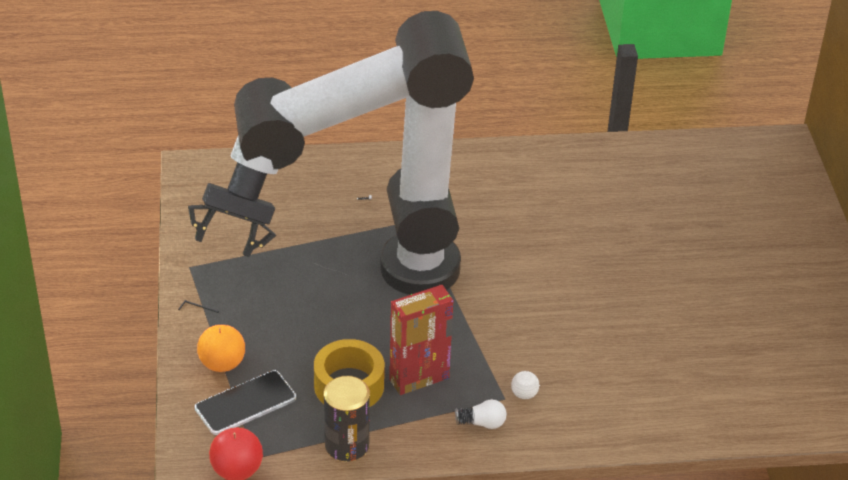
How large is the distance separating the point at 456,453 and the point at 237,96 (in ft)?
2.173

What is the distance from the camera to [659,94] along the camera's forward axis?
446.2 centimetres

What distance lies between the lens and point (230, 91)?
4422 mm

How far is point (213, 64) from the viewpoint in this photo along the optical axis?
450.5 centimetres

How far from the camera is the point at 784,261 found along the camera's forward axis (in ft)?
9.521

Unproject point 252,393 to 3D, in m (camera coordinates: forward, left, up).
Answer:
(2.638, 0.262, -0.234)

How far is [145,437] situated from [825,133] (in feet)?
4.928

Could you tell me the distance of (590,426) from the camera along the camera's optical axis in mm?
2619

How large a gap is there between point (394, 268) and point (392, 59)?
0.400m

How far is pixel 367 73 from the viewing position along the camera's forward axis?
258.3 cm

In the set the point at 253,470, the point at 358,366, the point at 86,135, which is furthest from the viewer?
the point at 86,135

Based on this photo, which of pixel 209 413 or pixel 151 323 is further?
pixel 151 323

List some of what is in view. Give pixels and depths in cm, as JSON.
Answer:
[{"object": "ball", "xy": [525, 385], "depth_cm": 262.8}, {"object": "phone", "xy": [245, 402], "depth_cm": 262.4}]

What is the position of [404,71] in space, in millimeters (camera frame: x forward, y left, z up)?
(2539, 29, 248)

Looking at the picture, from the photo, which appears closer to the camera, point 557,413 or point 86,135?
point 557,413

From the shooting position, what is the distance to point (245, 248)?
2764 millimetres

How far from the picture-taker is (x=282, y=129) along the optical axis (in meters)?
2.659

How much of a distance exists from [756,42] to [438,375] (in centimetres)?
228.3
